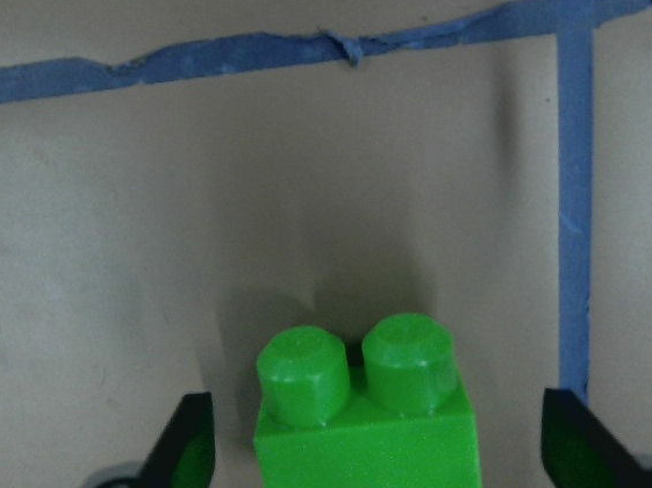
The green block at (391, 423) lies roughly 1.2 centimeters from the fingertips.
